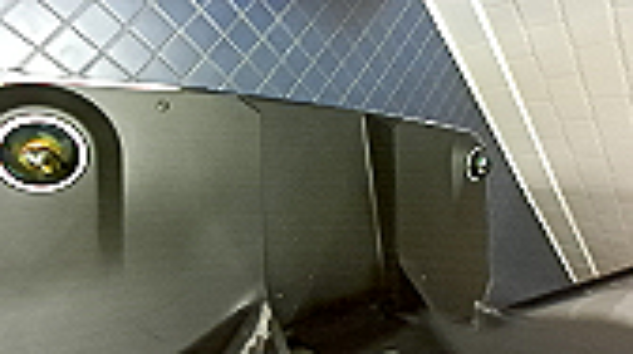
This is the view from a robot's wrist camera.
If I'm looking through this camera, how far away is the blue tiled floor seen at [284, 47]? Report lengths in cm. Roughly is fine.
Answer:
64
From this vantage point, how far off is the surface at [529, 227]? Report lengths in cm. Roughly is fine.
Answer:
134
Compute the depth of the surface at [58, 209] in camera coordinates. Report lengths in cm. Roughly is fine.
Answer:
25
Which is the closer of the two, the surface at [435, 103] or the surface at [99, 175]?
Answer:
surface at [99, 175]
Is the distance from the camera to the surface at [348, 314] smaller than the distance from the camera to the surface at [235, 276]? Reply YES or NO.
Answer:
NO.
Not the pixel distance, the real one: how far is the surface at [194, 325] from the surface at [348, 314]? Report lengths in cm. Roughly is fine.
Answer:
20
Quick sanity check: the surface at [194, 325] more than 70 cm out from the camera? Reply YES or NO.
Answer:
NO.
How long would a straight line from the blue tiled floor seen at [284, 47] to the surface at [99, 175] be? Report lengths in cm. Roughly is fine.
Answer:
48
